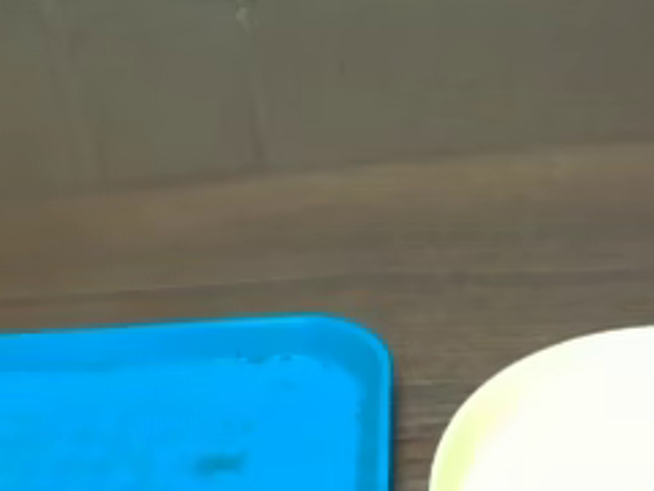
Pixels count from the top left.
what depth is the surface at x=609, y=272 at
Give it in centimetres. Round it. 47 centimetres
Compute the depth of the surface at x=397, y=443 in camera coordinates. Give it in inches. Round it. 15 inches
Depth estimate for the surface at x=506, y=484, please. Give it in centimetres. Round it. 34 centimetres
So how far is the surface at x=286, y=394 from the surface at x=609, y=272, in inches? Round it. 7 inches
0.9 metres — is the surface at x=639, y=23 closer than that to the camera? yes
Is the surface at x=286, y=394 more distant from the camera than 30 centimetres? yes
